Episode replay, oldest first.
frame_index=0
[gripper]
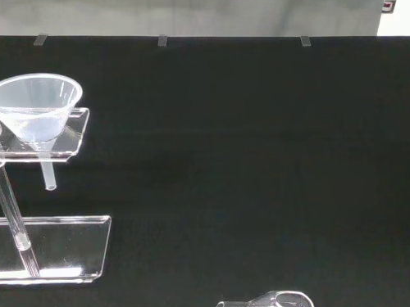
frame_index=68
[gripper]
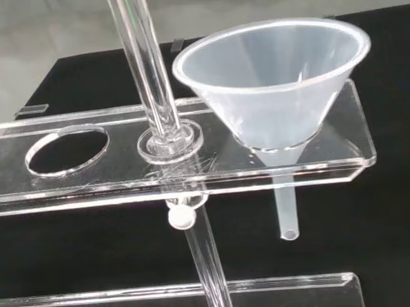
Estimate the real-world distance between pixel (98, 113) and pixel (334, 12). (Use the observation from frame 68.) around 36.7 in
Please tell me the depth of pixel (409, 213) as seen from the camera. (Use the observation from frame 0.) around 26.6 in
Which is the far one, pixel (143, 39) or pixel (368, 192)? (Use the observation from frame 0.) pixel (143, 39)
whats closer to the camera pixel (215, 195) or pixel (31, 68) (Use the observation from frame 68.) pixel (215, 195)
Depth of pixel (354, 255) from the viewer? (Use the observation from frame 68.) around 16.2 in
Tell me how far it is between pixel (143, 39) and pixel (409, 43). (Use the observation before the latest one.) around 21.8 in
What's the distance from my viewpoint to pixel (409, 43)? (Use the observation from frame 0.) around 41.1 in
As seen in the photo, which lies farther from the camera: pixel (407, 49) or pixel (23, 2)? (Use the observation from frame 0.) pixel (23, 2)
